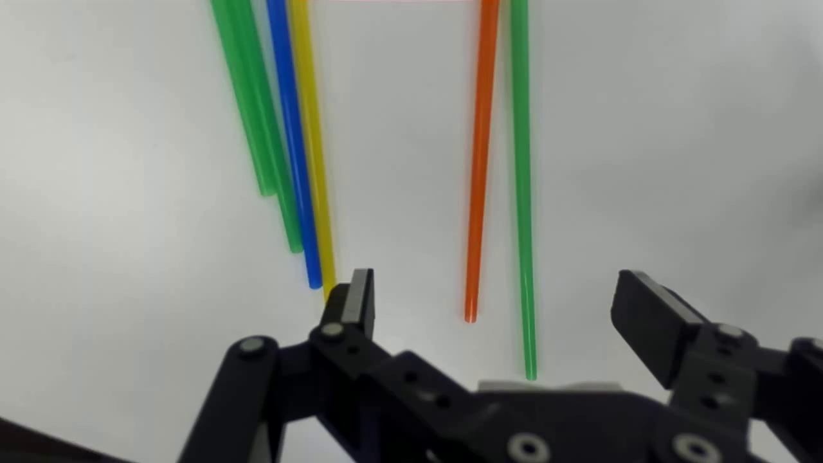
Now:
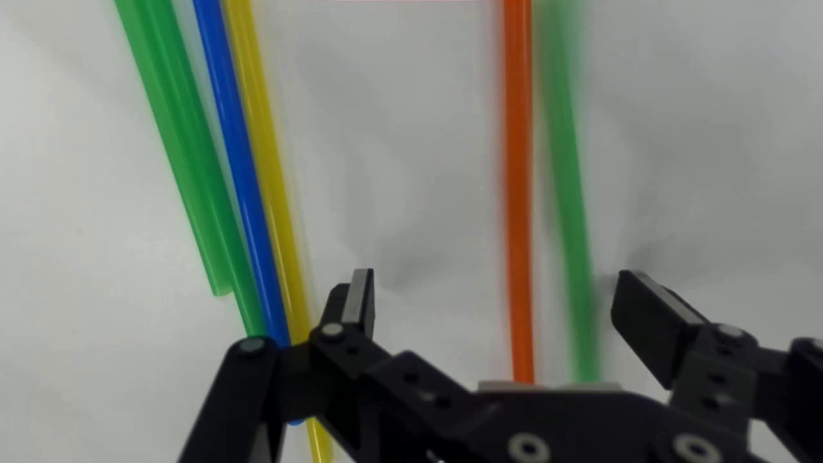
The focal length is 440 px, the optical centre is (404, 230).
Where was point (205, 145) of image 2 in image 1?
[259, 90]
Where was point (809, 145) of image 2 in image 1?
[649, 106]
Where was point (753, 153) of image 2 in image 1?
[617, 110]
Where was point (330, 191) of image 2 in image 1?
[346, 126]
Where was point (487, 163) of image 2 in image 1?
[454, 110]
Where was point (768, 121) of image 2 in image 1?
[627, 91]
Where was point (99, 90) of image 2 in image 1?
[175, 45]
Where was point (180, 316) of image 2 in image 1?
[229, 214]
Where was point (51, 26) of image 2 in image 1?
out of view
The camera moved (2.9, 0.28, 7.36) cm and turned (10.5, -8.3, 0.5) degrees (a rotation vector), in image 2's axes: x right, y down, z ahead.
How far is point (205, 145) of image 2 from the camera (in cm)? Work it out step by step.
In image 1: (259, 90)
Lens distortion: small
Without the rotation = (259, 90) rotated by (-10.5, 8.3, -0.5) degrees = (330, 179)
Parallax in x = 330 - 205 = 125 px
Pixels from centre = 330 - 404 = -74 px
Depth = (focal length * move right - pixels from centre * move ahead) / parallax = (440 * 2.9 - (-74) * 7.36) / 125 = (1276 - (-544.64)) / 125 = 1820.64 / 125 = 14.6 cm
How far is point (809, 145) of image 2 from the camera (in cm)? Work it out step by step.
In image 1: (649, 106)
Lens distortion: small
Without the rotation = (649, 106) rotated by (-10.5, 8.3, -0.5) degrees = (728, 180)
Parallax in x = 728 - 809 = -81 px
Pixels from centre = 728 - 404 = 324 px
Depth = (focal length * move right - pixels from centre * move ahead) / parallax = (440 * 2.9 - 324 * 7.36) / (-81) = (1276 - 2384.64) / (-81) = -1108.64 / (-81) = 13.7 cm
